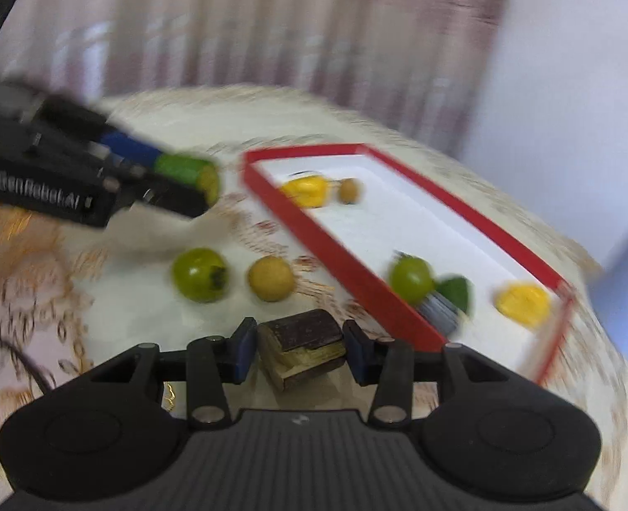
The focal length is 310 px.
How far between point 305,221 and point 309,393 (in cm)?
13.1

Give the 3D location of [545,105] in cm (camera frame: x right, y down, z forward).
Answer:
(86.9, -54.3, 80.4)

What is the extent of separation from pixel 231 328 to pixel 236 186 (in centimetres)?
17.9

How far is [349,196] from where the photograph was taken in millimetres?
309

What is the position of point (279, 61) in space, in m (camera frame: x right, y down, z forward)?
(-0.109, -0.654, 0.896)

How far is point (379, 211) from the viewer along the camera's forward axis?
12.74 inches

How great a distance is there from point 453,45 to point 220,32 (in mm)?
887

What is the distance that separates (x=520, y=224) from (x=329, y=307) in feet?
1.318

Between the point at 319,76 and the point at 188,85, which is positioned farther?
the point at 319,76

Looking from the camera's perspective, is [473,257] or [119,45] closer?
[473,257]

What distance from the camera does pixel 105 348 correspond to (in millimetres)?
139

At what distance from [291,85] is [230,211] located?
0.836m

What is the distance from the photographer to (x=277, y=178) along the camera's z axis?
0.336 meters

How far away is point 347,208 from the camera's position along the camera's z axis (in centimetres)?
31.4

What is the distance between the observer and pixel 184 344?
160 millimetres

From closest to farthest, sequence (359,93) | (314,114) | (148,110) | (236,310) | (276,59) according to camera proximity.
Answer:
1. (236,310)
2. (148,110)
3. (314,114)
4. (276,59)
5. (359,93)

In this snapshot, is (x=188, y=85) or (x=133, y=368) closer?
(x=133, y=368)

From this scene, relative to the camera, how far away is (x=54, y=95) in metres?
0.122

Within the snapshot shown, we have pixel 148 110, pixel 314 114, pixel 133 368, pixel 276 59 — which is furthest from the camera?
pixel 276 59

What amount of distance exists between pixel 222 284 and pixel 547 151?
1.204 meters

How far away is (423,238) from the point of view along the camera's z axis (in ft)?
0.990

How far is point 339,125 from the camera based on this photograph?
1.894 ft

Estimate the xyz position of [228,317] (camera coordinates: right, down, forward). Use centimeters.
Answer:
(-5.2, 3.8, 18.4)
